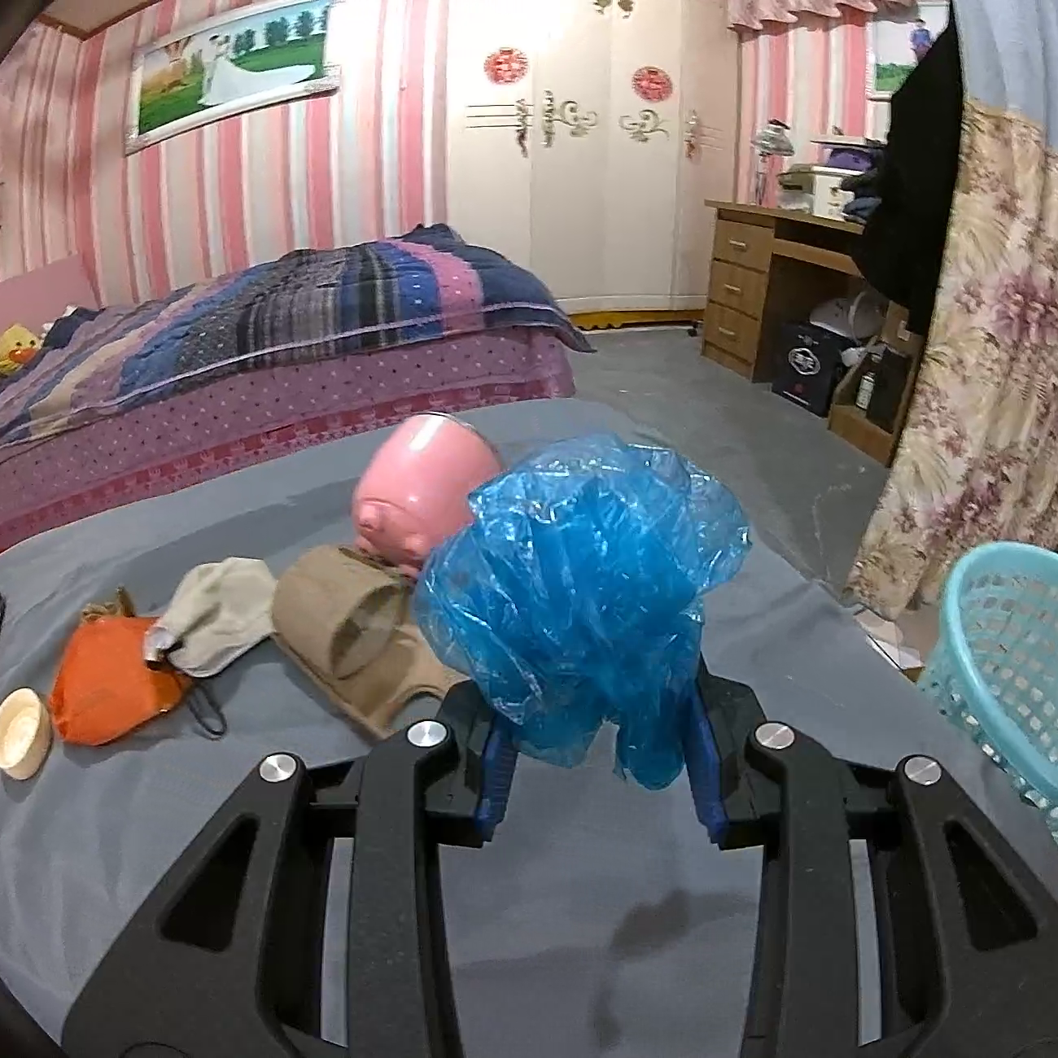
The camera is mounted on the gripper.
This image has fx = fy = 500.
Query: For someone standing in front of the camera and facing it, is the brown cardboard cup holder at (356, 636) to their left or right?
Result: right
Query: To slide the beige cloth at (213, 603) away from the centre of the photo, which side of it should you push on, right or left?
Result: right
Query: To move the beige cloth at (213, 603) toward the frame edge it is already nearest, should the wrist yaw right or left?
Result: right
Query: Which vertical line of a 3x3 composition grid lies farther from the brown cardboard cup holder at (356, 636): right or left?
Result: right
